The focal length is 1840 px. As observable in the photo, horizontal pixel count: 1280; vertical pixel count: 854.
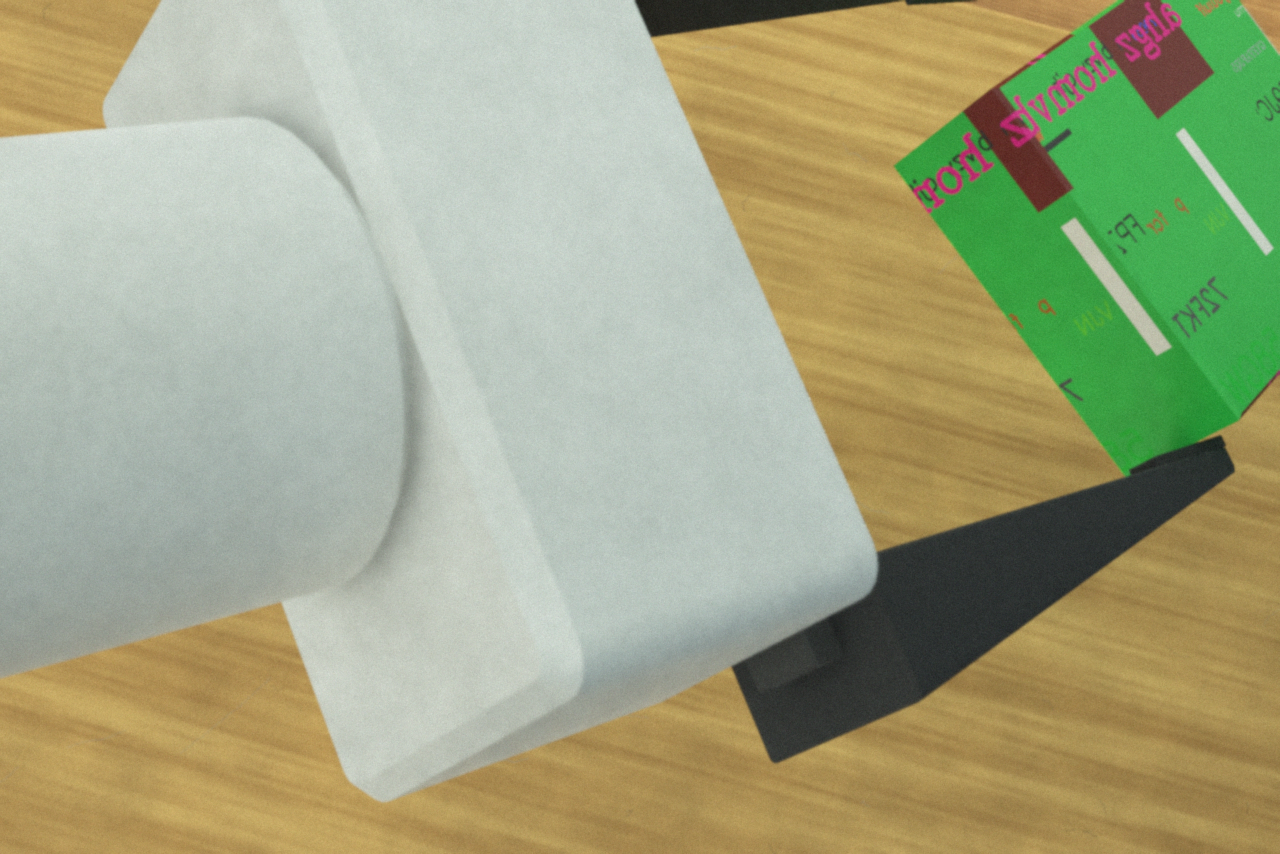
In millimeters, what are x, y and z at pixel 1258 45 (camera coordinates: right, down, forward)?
(121, -75, 359)

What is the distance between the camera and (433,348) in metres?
0.207

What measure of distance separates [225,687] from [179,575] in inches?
10.59

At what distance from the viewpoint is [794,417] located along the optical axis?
0.230 metres

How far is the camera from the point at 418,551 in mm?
216

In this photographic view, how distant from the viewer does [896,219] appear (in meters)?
0.476

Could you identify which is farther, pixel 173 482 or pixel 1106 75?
pixel 1106 75

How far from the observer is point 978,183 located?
0.318 metres

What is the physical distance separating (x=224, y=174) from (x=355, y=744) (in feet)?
0.253

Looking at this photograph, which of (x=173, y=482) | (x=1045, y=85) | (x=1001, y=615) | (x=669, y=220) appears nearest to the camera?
(x=173, y=482)

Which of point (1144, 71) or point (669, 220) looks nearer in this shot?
point (669, 220)

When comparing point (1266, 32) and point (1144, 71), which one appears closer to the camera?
point (1144, 71)

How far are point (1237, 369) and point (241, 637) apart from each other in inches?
10.09

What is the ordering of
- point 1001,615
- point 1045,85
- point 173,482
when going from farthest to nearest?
point 1045,85
point 1001,615
point 173,482

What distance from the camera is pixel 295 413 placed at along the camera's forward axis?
7.79 inches

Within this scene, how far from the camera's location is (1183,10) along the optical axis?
0.349 meters

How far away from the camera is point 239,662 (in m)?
0.457

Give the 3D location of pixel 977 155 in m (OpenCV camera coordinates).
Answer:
(0.058, -0.047, 0.316)

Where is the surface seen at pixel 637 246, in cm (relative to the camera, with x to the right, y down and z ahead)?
(0.0, -2.2, 22.8)

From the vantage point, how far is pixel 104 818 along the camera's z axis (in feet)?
1.480

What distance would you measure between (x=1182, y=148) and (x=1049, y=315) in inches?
1.61

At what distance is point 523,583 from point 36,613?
5.1cm

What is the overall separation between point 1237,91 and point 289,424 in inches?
8.75
